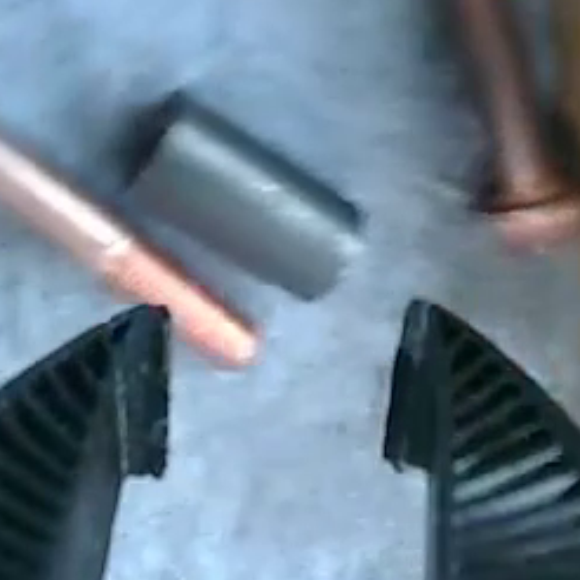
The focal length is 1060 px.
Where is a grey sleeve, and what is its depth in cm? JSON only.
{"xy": [244, 196], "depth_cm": 14.8}
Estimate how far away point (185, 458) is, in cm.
16.5
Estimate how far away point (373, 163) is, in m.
0.169
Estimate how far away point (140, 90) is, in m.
0.156
